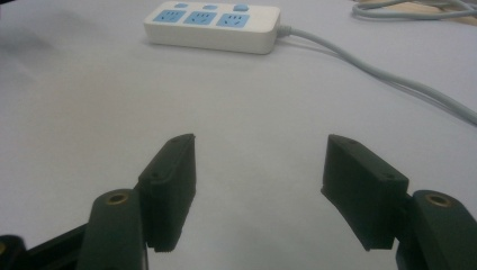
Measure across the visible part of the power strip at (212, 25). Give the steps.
Physical size ≈ 16.4 cm
Edge pixels: (144, 20), (275, 30)
Size in pixels = √((275 − 144)² + (30 − 20)²) = 131 px
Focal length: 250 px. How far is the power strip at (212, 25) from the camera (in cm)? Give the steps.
Distance from the camera = focal length × physical size / size in pixels = 250 × 16.4 / 131 = 31.3 cm
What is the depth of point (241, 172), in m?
0.189
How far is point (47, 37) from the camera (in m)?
0.350
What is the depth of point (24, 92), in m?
0.269
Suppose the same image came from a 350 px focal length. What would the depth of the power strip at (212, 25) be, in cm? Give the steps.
Distance from the camera = focal length × physical size / size in pixels = 350 × 16.4 / 131 = 43.8 cm
